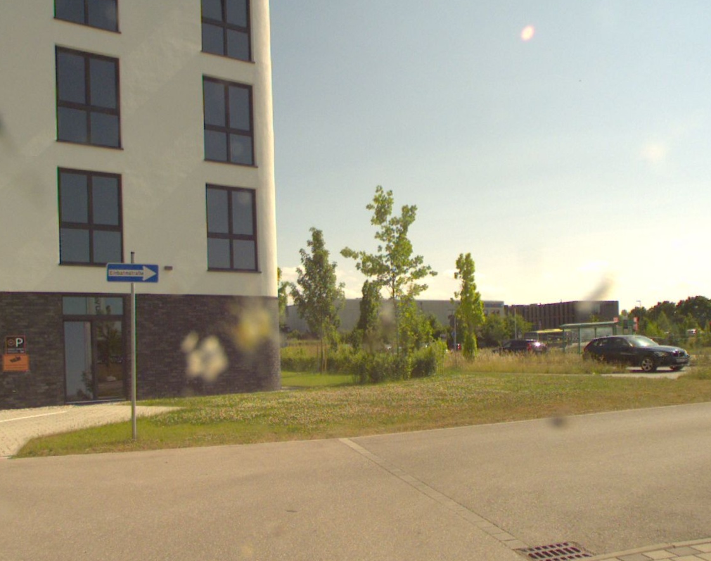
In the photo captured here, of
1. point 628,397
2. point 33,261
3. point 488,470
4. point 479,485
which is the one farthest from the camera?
point 33,261

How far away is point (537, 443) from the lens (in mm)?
8596

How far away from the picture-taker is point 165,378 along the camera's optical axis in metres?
16.4

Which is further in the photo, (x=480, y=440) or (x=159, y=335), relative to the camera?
(x=159, y=335)

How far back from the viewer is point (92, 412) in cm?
1319

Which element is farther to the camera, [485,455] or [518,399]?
[518,399]

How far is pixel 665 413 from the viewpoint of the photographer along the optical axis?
10.9 m

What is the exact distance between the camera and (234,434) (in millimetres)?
9713

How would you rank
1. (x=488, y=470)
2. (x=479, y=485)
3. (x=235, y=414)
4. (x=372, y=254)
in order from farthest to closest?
1. (x=372, y=254)
2. (x=235, y=414)
3. (x=488, y=470)
4. (x=479, y=485)

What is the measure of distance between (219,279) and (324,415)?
7.66m

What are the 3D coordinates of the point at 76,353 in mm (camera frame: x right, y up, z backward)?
(-7466, -1905, -15479)

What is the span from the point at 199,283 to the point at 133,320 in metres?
2.27

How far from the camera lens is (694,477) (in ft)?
21.4

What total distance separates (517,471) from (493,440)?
1985mm

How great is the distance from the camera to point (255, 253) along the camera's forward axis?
18707 millimetres

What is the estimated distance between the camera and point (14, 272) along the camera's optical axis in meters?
14.5

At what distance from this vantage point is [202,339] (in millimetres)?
17210

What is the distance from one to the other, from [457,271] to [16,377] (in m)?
23.3

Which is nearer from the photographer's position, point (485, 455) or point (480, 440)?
point (485, 455)

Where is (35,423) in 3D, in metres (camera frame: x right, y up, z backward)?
(-6.31, -2.76, -11.20)

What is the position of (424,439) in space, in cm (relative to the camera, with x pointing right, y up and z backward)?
(98, -235, -919)

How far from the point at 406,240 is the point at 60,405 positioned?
506 inches

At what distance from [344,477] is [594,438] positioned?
3.99 meters
